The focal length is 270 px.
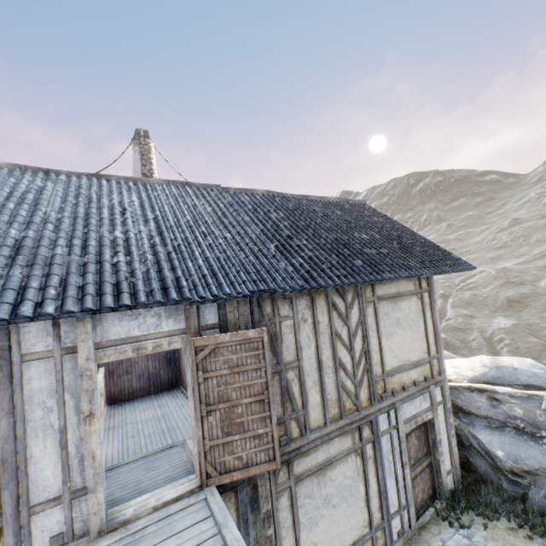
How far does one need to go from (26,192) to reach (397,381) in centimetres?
864

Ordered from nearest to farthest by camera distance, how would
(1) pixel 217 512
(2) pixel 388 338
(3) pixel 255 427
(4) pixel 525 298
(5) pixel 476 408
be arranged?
(1) pixel 217 512 → (3) pixel 255 427 → (2) pixel 388 338 → (5) pixel 476 408 → (4) pixel 525 298

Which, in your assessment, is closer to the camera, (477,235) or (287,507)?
(287,507)

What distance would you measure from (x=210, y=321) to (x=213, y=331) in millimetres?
177

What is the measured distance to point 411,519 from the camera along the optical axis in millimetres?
6172

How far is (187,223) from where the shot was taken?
555 centimetres

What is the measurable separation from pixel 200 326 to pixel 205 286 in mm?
748

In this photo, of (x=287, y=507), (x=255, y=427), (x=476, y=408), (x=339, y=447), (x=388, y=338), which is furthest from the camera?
(x=476, y=408)

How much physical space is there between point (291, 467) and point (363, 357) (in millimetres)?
2604

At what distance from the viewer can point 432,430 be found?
6996 mm

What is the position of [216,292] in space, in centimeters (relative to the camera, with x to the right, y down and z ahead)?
(-81, 27, 390)

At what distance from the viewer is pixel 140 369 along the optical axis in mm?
8523

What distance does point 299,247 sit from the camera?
5.94 m

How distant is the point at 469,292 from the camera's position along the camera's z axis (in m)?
36.8

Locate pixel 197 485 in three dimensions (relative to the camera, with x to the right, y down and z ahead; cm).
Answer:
(-112, 317, 407)

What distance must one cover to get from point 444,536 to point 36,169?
39.2ft

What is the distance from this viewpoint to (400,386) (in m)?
6.52

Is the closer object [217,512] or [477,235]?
[217,512]

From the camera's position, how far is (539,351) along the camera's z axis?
77.0 ft

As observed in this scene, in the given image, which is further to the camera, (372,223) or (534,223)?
(534,223)

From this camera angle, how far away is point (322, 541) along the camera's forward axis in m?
5.07

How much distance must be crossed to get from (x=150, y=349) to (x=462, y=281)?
48646mm

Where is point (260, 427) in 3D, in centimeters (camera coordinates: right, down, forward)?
(-19, 243, 429)
